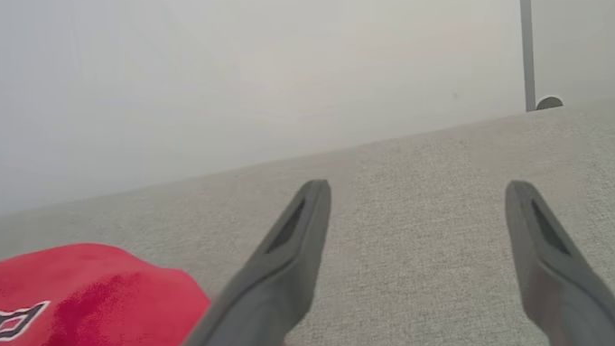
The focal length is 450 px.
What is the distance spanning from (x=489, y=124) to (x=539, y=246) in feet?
1.145

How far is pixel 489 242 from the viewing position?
266 mm

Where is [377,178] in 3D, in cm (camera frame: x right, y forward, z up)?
(5.7, 36.4, -0.5)

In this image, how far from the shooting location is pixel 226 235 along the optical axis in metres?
0.356

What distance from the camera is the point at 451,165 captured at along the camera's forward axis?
1.154ft

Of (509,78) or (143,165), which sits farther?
(143,165)

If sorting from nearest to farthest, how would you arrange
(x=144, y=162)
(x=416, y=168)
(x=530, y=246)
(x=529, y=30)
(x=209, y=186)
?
(x=530, y=246)
(x=416, y=168)
(x=209, y=186)
(x=529, y=30)
(x=144, y=162)

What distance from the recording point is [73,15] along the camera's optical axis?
0.580m

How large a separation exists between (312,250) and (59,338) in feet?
0.535

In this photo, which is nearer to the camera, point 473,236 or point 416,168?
point 473,236

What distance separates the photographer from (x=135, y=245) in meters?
0.383

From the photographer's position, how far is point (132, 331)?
219 mm

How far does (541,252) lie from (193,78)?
0.577 m

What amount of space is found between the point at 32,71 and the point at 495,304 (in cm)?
61.3

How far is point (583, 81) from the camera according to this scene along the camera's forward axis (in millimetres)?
586

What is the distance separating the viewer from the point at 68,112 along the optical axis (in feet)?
2.119

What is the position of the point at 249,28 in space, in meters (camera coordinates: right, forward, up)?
(-0.071, 0.569, 0.179)

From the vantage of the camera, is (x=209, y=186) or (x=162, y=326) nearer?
(x=162, y=326)

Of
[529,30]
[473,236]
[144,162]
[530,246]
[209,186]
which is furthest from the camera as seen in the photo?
[144,162]

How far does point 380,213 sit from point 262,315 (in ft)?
0.802

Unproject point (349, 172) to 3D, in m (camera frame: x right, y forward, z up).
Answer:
(0.036, 0.386, 0.000)

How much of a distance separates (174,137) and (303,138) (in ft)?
0.557

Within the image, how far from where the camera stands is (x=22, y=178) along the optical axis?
0.705 m
